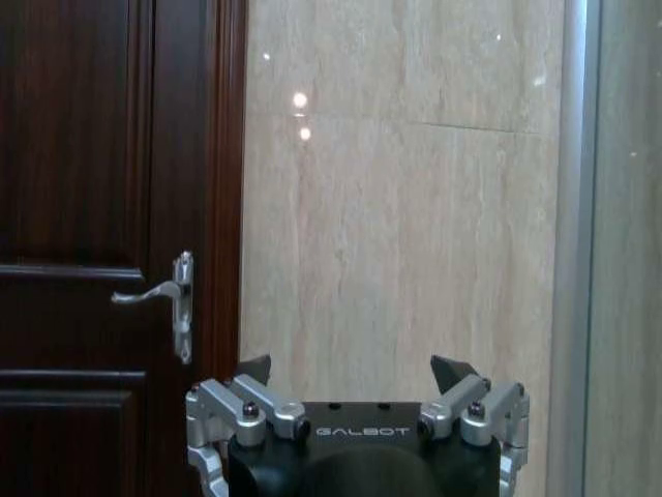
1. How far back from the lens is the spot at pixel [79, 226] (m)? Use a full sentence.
The spot at pixel [79, 226] is at a depth of 0.599 m.
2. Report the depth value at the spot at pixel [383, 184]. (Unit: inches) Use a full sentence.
In camera coordinates, the spot at pixel [383, 184] has a depth of 21.1 in.
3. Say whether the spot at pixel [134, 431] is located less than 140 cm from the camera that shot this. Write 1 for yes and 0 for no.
1
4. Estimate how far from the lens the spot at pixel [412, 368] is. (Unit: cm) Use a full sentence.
From where the picture was taken, the spot at pixel [412, 368] is about 54.1 cm away.
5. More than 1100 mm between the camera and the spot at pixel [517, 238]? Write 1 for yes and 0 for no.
0
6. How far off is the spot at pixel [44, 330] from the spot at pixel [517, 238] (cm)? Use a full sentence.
The direct distance between the spot at pixel [517, 238] and the spot at pixel [44, 330] works out to 83.5 cm.
